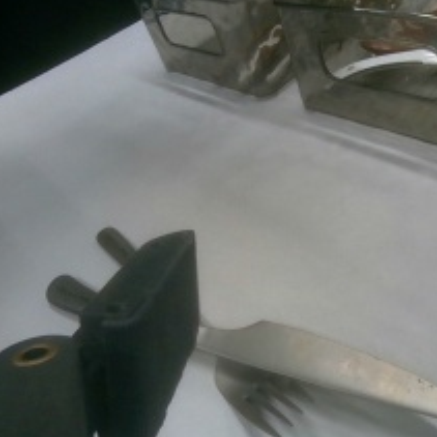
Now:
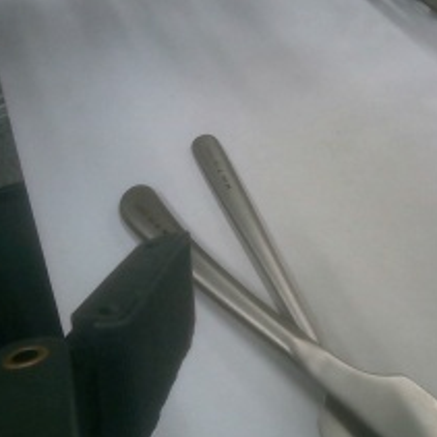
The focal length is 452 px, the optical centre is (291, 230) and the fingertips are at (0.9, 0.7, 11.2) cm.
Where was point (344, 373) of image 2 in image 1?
[222, 336]
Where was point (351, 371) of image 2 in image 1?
[226, 332]
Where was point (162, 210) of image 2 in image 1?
[82, 288]
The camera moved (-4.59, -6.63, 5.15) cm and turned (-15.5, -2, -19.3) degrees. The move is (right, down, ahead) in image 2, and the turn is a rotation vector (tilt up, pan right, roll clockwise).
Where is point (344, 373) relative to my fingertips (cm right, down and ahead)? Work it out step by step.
Same point in image 1: (222, 336)
Lens distortion: small
With the camera's turn undone = (222, 336) rotated by (15.5, 2, 19.3) degrees = (229, 189)
Parallax in y = 189 − 373 = -184 px
Pixels from centre = 189 − 230 = -41 px
Depth = (focal length × move down − pixels from centre × move ahead) / parallax = (452 × (-6.63) − (-41) × 5.15) / (-184) = (-2996.76 − (-211.15)) / (-184) = -2785.61 / (-184) = 15.1 cm
Right of the camera = (x − centre x) × depth / focal length = (344 − 291) × 15.1 / 452 = 1.8 cm
Down from the camera = (y − centre y) × depth / focal length = (373 − 230) × 15.1 / 452 = 4.8 cm
Offset = (right, down, depth) − fingertips = (1.8, 4.8, 15.1) − (0.9, 0.7, 11.2) = (0.9, 4.1, 3.9) cm
Between the fingers? no
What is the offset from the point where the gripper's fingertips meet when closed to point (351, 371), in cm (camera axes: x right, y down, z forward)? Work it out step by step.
Same point in image 1: (226, 332)
Lens distortion: small
With the camera's turn undone = (226, 332) rotated by (15.5, 2, 19.3) degrees = (234, 186)
Parallax in y = 186 − 371 = -185 px
Pixels from centre = 186 − 230 = -44 px
Depth = (focal length × move down − pixels from centre × move ahead) / parallax = (452 × (-6.63) − (-44) × 5.15) / (-185) = (-2996.76 − (-226.6)) / (-185) = -2770.16 / (-185) = 15.0 cm
Right of the camera = (x − centre x) × depth / focal length = (351 − 291) × 15.0 / 452 = 2.0 cm
Down from the camera = (y − centre y) × depth / focal length = (371 − 230) × 15.0 / 452 = 4.7 cm
Offset = (right, down, depth) − fingertips = (2.0, 4.7, 15.0) − (0.9, 0.7, 11.2) = (1.1, 4.0, 3.8) cm
Between the fingers? no
